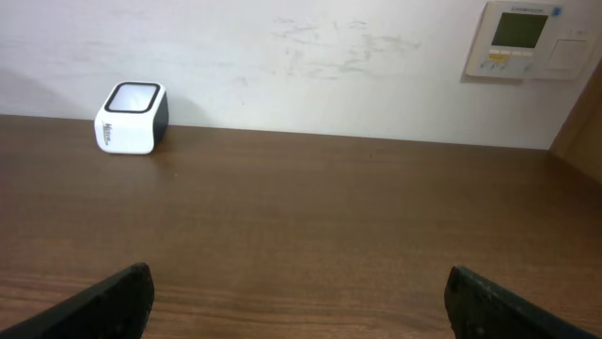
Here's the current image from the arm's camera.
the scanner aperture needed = 4.5 in.
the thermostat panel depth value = 21.9 in.
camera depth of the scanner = 18.8 in.
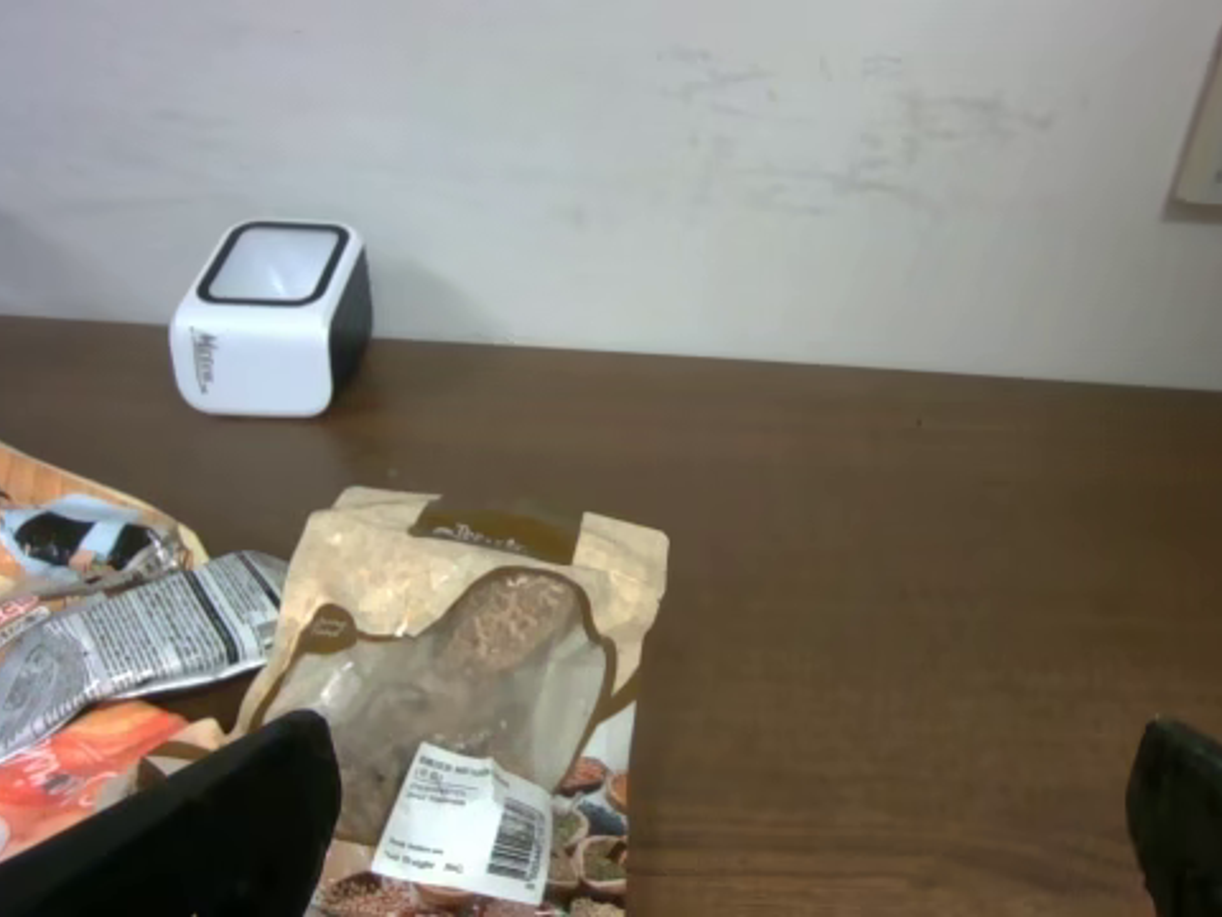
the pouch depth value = 11.7 in.
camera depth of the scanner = 18.9 in.
